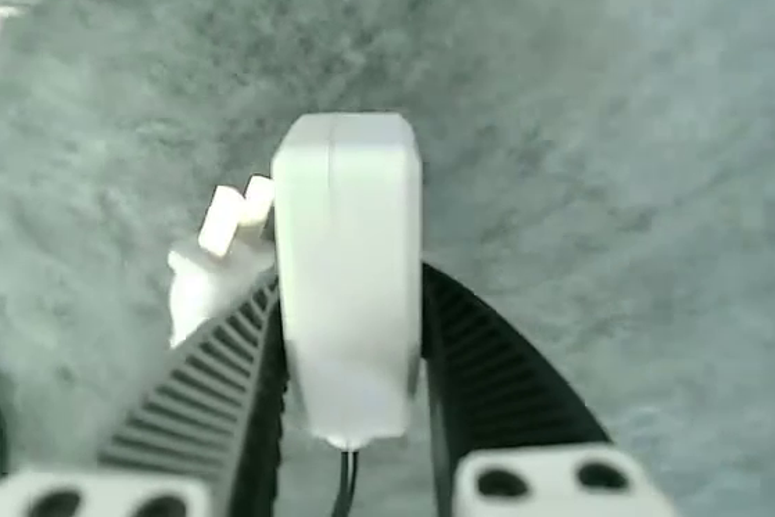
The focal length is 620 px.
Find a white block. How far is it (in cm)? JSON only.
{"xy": [345, 200], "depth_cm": 10.0}
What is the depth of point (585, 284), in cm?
14.9
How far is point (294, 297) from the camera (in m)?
0.105
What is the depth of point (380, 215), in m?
0.101
